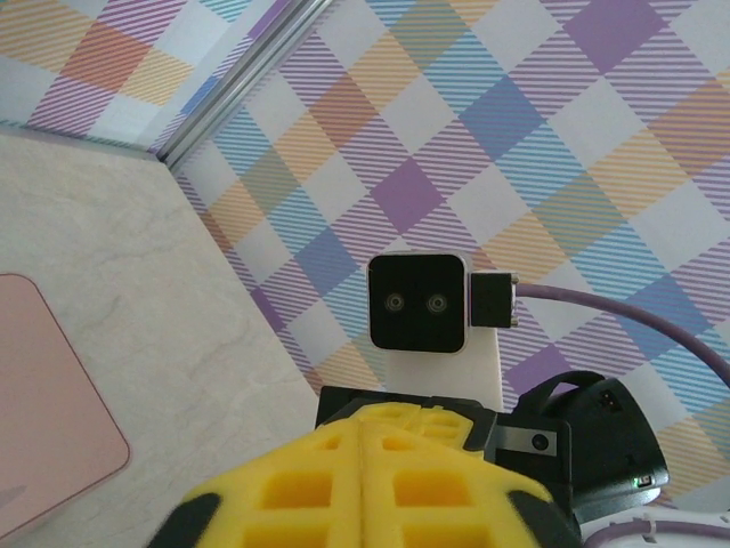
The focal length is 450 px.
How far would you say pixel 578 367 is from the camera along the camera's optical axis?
64.2 cm

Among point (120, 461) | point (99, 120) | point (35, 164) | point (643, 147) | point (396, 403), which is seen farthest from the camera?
point (99, 120)

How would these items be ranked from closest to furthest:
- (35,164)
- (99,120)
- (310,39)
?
(35,164) → (99,120) → (310,39)

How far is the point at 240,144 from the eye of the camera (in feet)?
2.62

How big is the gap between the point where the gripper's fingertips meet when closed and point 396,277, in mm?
102

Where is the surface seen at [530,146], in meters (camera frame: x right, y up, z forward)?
(0.246, 0.183, 0.636)

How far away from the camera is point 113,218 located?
59.7cm

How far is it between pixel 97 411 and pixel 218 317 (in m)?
0.32

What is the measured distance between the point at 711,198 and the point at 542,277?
0.744ft

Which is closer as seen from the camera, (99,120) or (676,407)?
(676,407)

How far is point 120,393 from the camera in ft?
1.48

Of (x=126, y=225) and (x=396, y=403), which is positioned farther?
(x=126, y=225)

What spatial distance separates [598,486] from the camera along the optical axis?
21.1 centimetres

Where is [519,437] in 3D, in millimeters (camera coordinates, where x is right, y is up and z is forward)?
(62, -62, 172)

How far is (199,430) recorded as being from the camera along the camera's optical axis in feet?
1.64

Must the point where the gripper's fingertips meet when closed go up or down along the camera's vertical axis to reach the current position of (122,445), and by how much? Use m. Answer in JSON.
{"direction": "down", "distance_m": 0.092}

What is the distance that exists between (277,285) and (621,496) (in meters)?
0.65

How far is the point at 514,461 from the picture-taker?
170mm

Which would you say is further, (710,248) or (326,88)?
(326,88)

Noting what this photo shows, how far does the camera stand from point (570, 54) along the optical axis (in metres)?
0.61

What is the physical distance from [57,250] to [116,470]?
0.972 feet

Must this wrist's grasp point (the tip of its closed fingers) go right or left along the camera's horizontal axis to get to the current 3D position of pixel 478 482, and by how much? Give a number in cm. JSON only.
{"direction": "right", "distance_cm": 1.7}

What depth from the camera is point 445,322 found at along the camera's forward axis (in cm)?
18.1

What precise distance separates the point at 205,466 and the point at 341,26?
66.3cm

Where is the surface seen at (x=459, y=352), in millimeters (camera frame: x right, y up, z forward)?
(40, -31, 180)

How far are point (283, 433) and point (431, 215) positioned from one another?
0.39 metres

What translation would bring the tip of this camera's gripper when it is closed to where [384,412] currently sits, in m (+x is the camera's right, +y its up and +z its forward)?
(0.008, -0.013, 0.064)
